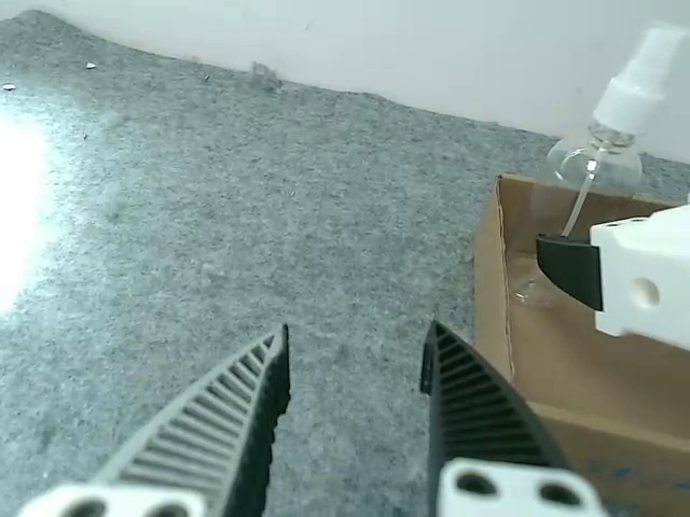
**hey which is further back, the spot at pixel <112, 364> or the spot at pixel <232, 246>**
The spot at pixel <232, 246>

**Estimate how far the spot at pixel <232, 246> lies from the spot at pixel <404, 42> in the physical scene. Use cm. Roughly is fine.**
23 cm

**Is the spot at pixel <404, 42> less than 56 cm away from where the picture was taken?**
Yes

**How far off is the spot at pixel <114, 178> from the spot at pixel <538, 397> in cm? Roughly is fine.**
29 cm

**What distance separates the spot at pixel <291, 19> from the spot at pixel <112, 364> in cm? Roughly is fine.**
32 cm

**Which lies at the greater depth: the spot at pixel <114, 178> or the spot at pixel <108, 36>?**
The spot at pixel <108, 36>

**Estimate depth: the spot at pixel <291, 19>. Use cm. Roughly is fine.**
41 cm

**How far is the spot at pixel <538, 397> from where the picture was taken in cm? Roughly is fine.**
24 cm

